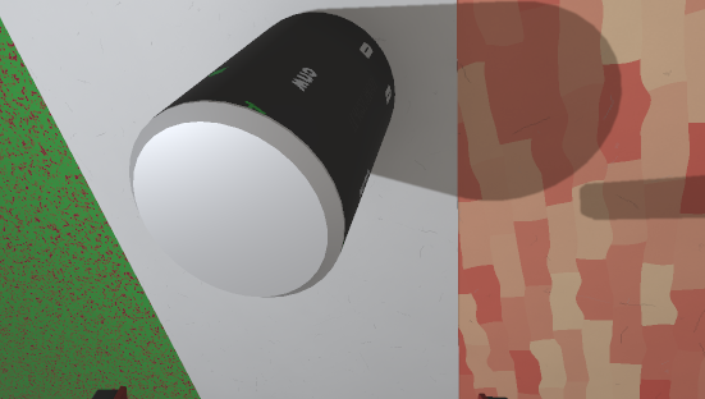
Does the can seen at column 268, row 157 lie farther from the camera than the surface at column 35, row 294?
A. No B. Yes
A
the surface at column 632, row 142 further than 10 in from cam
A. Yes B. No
B
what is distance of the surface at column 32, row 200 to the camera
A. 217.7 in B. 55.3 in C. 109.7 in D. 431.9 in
B
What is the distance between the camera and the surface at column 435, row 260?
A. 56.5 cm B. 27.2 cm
B
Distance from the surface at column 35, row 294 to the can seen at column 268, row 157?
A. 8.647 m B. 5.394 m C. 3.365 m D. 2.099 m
D
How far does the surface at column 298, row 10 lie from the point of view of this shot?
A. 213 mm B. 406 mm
A
